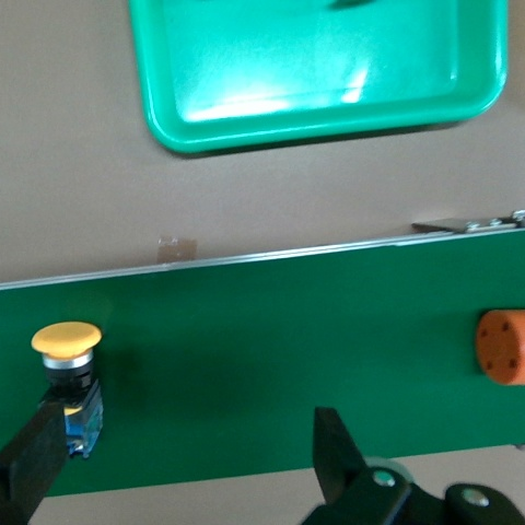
- How far to the side of the end effector does the green tray @ (236, 71) lie? Reply in plain English.
- From here, 0.024 m to the right.
- How far forward of the tool tip is the green tray @ (236, 71), along the tool axis? Reply in plain English.
- Approx. 0.168 m.
- Teleop check: in the wrist view, should I jog up or down to line up with the green tray @ (236, 71), and how far? Reply in plain English.
- The green tray @ (236, 71) is 0.183 m up.
